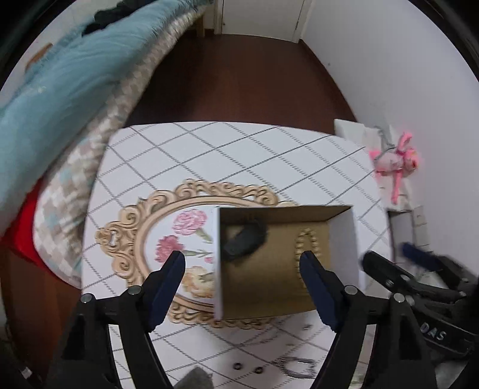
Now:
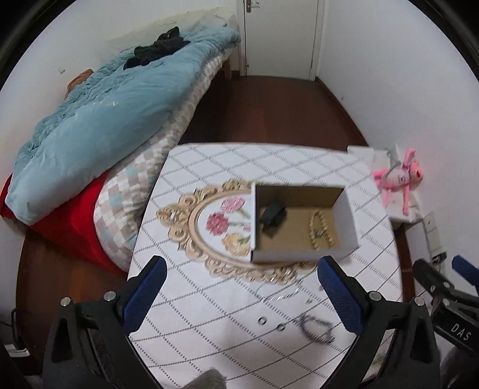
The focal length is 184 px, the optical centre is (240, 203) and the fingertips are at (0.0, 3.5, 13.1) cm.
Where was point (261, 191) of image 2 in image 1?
[229, 212]
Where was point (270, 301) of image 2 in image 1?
[245, 347]
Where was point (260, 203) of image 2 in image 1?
[226, 222]
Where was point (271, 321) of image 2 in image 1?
[248, 365]
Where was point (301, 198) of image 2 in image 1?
[288, 216]
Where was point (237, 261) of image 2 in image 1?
[201, 304]
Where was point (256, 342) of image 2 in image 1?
[233, 383]
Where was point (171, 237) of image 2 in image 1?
[117, 271]
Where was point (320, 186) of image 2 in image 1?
[318, 204]
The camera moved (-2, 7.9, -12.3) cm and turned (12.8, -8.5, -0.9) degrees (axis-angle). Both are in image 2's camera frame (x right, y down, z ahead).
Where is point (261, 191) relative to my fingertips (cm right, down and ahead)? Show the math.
Match in image 1: (229, 212)
Lens distortion: small
Without the rotation = (229, 212) rotated by (-12.8, 8.5, 0.9) degrees = (256, 255)
Disparity in y = 255 - 191 = 64 px
Pixels from centre = 255 - 203 = 52 px
Depth = (focal length * move down - pixels from centre * move ahead) / disparity = (184 * 7.9 - 52 * (-12.3)) / 64 = (1453.6 - (-639.6)) / 64 = 2093.2 / 64 = 32.7 cm
Right of the camera = (x - centre x) * depth / focal length = (261 - 240) * 32.7 / 184 = 3.7 cm
Down from the camera = (y - centre y) * depth / focal length = (191 - 203) * 32.7 / 184 = -2.1 cm
From the fingertips = (right, down, depth) - fingertips = (3.7, -2.1, 32.7) - (0.0, 3.5, 13.1) = (3.7, -5.6, 19.6) cm
Would the fingertips close on that exact spot? no
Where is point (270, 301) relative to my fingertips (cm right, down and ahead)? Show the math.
Match in image 1: (245, 347)
Lens distortion: too large to triangulate
Depth ≈ 27.1 cm
Right of the camera ≈ 4.9 cm
Down from the camera ≈ 16.2 cm
From the fingertips = (right, down, depth) - fingertips = (4.9, 16.2, 27.1) - (0.0, 3.5, 13.1) = (4.9, 12.7, 14.0) cm
Would the fingertips close on that exact spot? no
